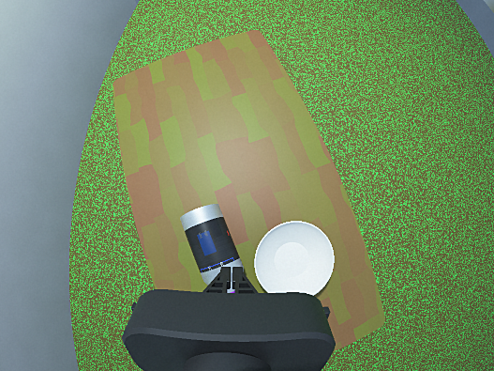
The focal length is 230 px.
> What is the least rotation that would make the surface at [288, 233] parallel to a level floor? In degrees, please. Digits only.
43
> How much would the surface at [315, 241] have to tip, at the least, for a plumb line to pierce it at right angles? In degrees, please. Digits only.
44
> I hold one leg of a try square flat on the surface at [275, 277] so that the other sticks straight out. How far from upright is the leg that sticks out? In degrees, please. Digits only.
40
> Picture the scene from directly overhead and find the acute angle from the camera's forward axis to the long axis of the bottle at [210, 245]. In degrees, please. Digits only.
18
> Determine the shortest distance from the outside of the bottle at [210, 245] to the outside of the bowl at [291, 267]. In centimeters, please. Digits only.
1.2
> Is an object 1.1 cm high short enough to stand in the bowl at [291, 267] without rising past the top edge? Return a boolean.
true
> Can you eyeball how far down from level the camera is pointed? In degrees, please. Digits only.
78
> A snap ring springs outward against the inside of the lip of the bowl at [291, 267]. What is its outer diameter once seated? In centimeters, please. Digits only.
8.5
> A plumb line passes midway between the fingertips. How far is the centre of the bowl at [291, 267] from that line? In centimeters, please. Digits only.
6.2
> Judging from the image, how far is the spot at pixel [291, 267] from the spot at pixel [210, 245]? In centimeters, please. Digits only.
10.1
